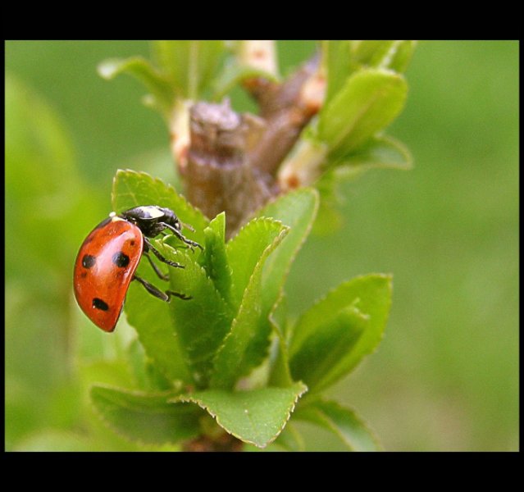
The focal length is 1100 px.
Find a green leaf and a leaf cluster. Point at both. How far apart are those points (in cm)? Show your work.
Green leaf: at (141, 301), depth ≈ 5.6 cm
Leaf cluster: at (239, 333), depth ≈ 5.5 cm
Gap in the image plane ≈ 0.5 cm
Depth gap = 5.6 - 5.5 = 0.1 cm
Straight-line distance = sqrt(gap in the image plane^2 + depth gap^2) = sqrt(0.5^2 + 0.1^2) = 0.5 cm
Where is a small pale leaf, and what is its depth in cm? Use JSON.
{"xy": [340, 424], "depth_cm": 6.0}
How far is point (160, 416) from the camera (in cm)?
5.9
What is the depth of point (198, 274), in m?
0.054
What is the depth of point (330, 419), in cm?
6.0
